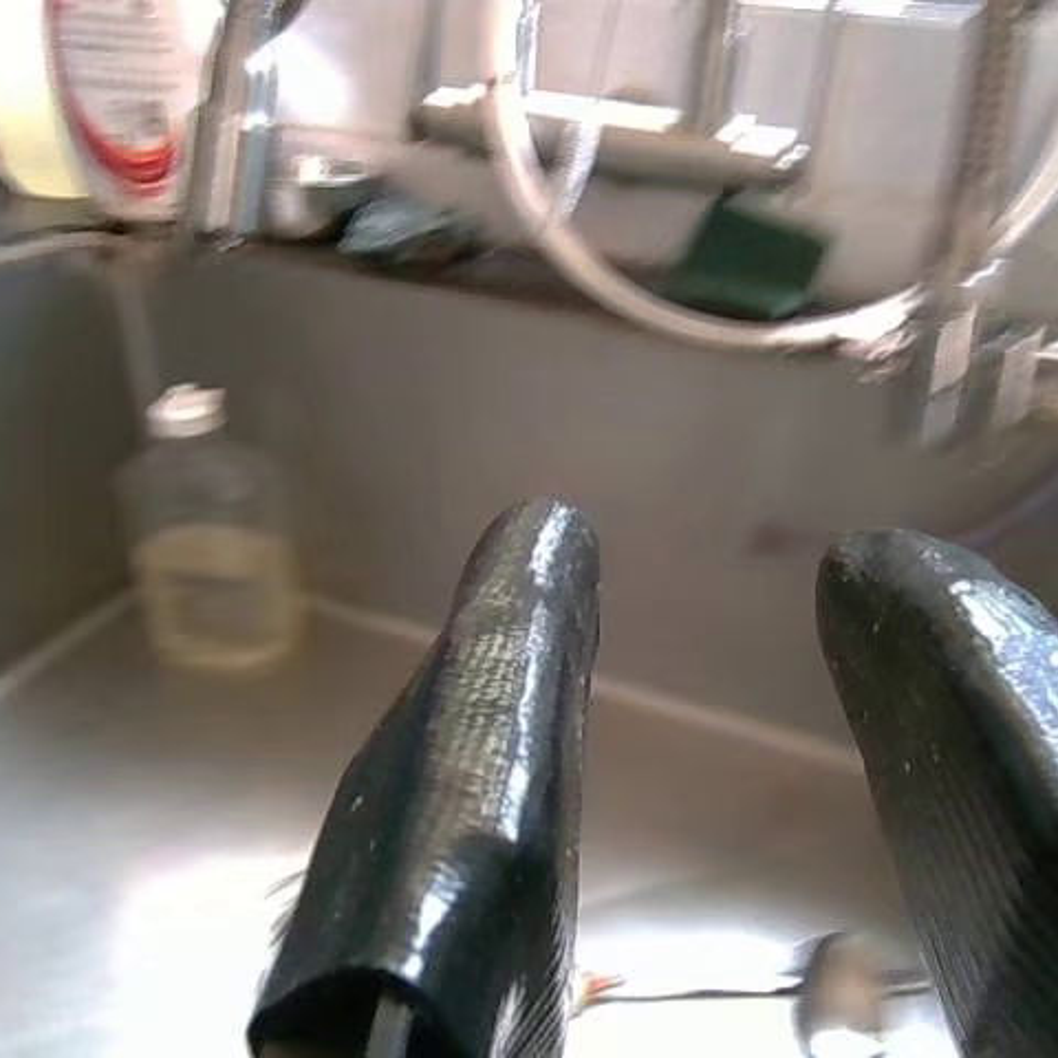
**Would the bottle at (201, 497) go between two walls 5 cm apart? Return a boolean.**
False

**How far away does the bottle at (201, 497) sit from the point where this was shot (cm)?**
47.4

